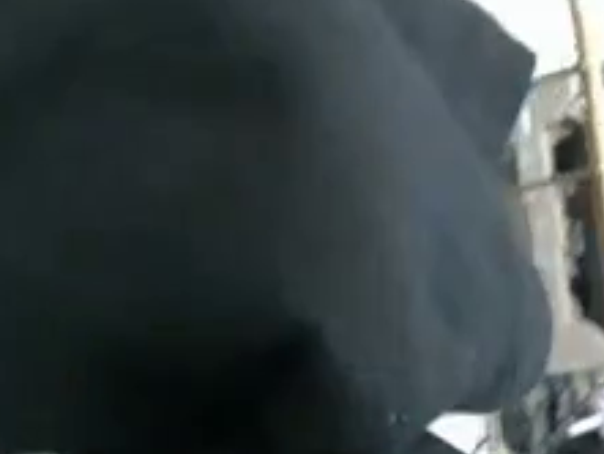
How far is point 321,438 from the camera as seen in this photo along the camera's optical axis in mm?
87

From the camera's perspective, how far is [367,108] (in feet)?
0.327

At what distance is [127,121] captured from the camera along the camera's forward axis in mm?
93

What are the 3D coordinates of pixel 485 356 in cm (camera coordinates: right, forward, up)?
(2.3, 11.4, -1.7)

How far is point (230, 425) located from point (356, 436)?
1.6 centimetres

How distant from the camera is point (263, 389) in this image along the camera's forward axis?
0.092 metres

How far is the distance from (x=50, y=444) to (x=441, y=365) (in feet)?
0.144

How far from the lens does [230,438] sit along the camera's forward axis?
0.093 m

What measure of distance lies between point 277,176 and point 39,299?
0.092ft

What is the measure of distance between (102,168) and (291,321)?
0.084ft

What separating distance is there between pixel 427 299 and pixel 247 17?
37 mm

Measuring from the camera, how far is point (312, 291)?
0.089m

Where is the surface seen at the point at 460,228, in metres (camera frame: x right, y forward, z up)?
(0.020, 0.117, 0.000)

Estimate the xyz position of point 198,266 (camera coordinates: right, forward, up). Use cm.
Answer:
(-1.1, 9.0, -0.4)

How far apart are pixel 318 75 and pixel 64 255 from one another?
1.29 inches

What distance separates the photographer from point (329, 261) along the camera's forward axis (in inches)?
3.57

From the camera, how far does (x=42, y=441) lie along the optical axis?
93mm

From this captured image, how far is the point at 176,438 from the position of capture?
0.098m
